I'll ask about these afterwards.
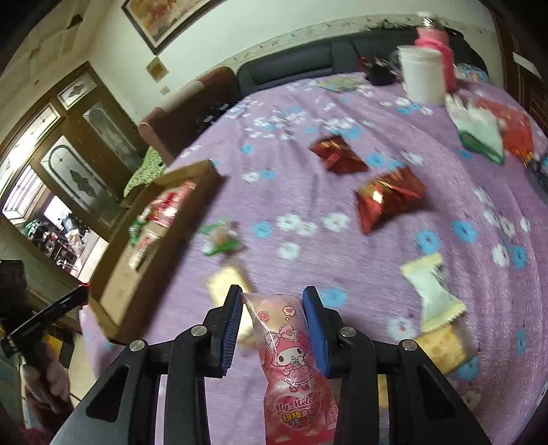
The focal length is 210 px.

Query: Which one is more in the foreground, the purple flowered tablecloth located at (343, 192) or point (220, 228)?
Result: purple flowered tablecloth located at (343, 192)
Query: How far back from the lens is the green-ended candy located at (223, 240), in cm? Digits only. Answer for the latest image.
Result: 23
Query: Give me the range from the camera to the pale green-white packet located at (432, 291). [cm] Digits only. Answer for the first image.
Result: 10
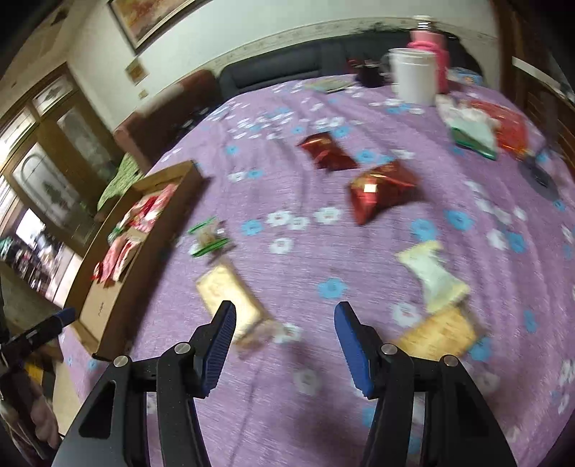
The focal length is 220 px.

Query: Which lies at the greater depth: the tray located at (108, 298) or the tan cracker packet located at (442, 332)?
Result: tray
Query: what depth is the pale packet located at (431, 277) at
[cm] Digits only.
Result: 12
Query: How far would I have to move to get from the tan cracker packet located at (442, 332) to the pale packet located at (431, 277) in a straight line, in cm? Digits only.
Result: 4
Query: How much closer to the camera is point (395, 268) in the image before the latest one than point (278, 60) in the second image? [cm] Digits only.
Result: 93
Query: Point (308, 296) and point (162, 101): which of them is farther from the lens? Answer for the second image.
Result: point (162, 101)
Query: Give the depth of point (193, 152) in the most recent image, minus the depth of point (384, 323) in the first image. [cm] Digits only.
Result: 29
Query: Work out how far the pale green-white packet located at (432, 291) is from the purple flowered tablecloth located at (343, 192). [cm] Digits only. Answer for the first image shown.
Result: 14
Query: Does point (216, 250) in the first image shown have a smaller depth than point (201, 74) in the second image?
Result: yep
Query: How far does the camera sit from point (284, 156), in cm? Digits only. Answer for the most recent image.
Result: 28
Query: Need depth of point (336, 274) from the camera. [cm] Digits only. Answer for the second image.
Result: 17
